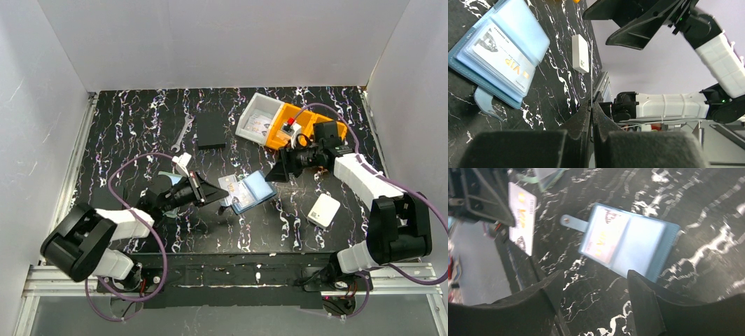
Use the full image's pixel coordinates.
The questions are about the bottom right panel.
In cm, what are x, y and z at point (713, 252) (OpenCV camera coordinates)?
(15.2, 0.1, 19.6)

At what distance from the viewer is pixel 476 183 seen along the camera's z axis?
0.705 feet

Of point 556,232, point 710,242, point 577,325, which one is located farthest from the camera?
point 556,232

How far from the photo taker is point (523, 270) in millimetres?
435

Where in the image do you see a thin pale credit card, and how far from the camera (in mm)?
(521,218), 202 mm

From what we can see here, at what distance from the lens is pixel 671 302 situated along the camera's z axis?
63 millimetres

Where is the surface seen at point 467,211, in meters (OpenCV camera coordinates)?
(-0.197, -0.063, 0.234)

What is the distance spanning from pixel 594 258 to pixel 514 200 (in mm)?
154

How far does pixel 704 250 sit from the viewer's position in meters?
0.202

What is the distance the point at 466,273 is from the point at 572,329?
636 mm

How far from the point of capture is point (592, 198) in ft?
1.024

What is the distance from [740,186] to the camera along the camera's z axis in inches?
7.34

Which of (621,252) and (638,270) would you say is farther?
(621,252)

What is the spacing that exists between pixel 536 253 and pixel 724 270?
38.4 cm

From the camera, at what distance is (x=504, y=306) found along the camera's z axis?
0.066m

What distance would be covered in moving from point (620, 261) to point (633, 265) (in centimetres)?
2.5

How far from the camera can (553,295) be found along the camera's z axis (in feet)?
0.347

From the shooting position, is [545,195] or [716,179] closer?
[716,179]
